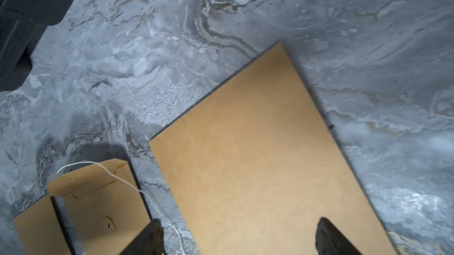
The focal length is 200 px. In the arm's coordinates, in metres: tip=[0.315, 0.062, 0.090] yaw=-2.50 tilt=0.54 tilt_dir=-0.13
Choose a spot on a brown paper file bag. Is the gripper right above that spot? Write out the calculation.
Brown paper file bag: at (256, 170)
Going straight down, the gripper lands at: (280, 171)
Error right in the picture ~ -0.021 m
Error up in the picture ~ -0.003 m
Picture right, in the arm's axes = (cos(yaw), sin(yaw)) = (cos(-2.50), sin(-2.50)) = (-0.801, -0.598)
Picture up, in the arm's axes = (-sin(yaw), cos(yaw)) = (0.598, -0.801)
Move = error right * picture right + error up * picture up = -0.021 * (-0.801, -0.598) + (-0.003) * (0.598, -0.801) = (0.015, 0.015) m
Goal = tip + move = (0.315, 0.062) + (0.015, 0.015) = (0.330, 0.077) m
Length of the move = sqrt(0.015**2 + 0.015**2) = 0.021 m
Lined up (within 0.02 m)? 0.021 >= 0.02, so no
